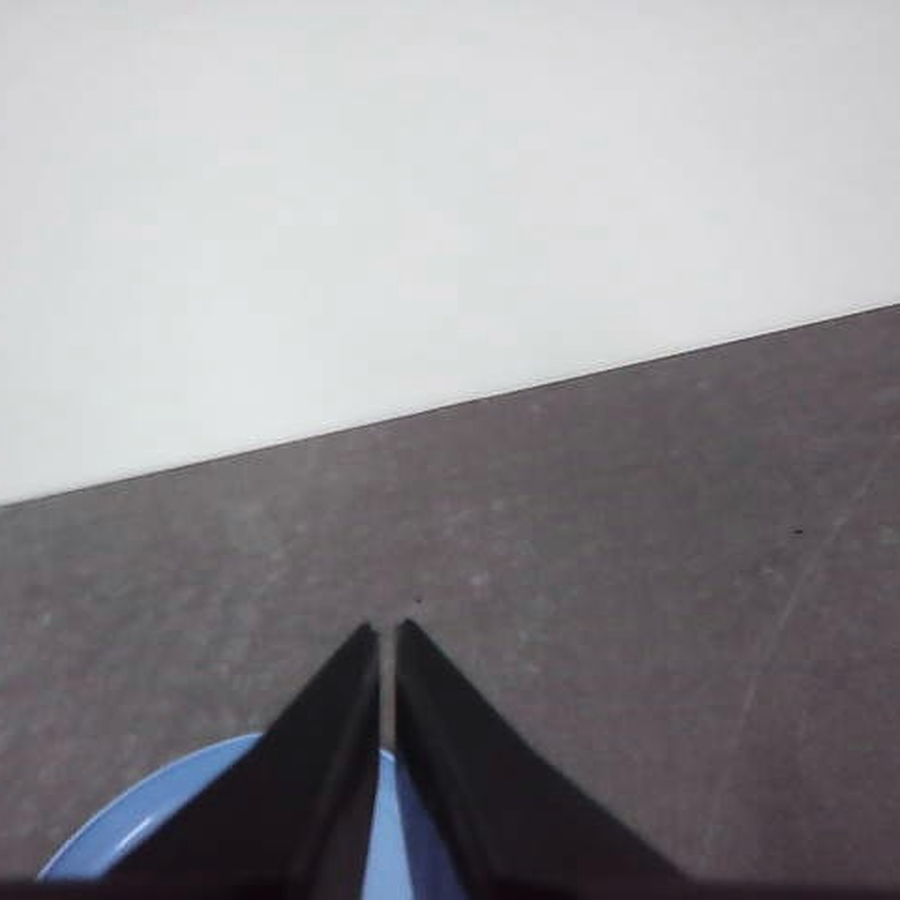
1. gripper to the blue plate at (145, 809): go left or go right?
left
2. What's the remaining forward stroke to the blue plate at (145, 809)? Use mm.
approximately 214 millimetres
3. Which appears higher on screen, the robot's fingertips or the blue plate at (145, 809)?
the robot's fingertips
